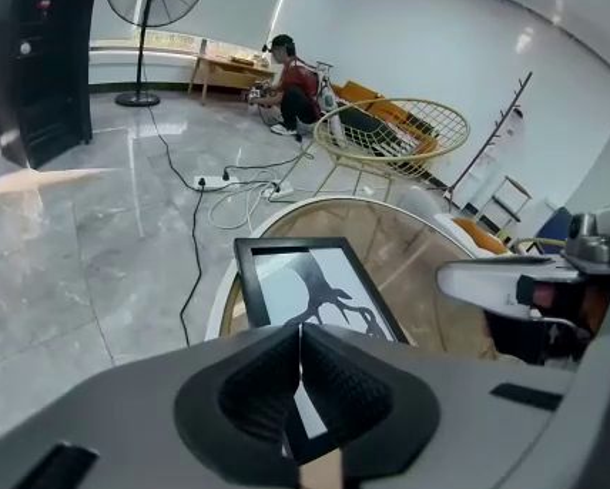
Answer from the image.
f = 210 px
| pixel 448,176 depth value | 2.45 m |
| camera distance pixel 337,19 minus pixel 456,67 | 0.45 m |
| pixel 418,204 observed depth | 1.14 m |
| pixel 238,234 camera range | 0.84 m |
